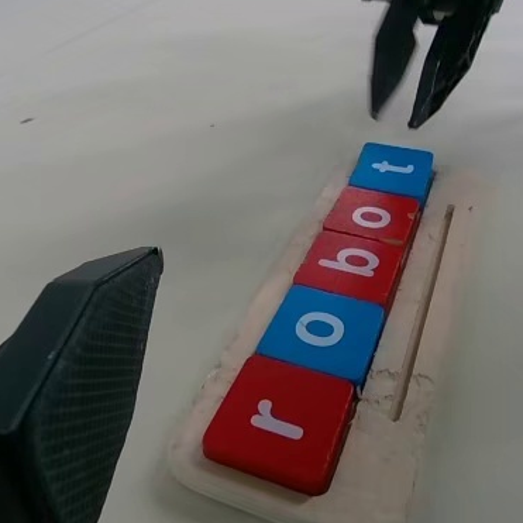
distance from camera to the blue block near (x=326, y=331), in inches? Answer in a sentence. From where the picture was taken, the blue block near (x=326, y=331) is about 7.0 inches away.
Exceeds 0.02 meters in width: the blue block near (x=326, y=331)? yep
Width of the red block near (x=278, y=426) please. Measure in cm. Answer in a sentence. The red block near (x=278, y=426) measures 3.5 centimeters across.
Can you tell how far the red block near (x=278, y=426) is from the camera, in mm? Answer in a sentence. The z-distance from the camera to the red block near (x=278, y=426) is 149 millimeters.
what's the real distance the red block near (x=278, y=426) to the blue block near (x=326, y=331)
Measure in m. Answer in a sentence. The estimated distance from the blue block near (x=326, y=331) to the red block near (x=278, y=426) is 0.037 meters.
